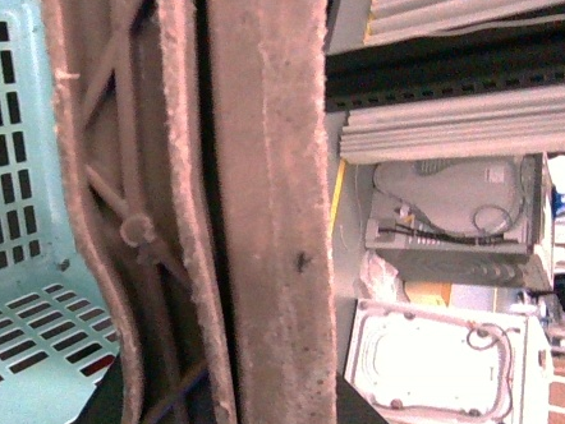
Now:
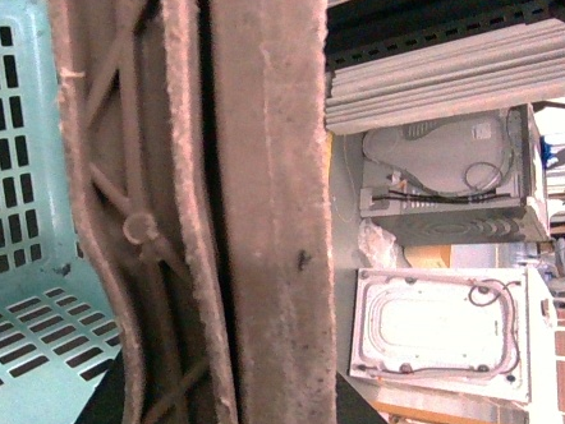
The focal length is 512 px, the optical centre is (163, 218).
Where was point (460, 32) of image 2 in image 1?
[497, 86]
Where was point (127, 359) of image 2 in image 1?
on the gripper
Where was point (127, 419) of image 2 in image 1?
on the gripper
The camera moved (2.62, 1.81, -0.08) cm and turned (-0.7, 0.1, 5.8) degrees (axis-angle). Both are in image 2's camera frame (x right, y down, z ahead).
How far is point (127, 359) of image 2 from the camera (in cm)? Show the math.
In image 1: it moves with the camera, so can't triangulate
Depth by eye ~ 7.2 cm
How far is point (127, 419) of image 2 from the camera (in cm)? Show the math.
In image 1: it moves with the camera, so can't triangulate
Depth by eye ~ 7.2 cm
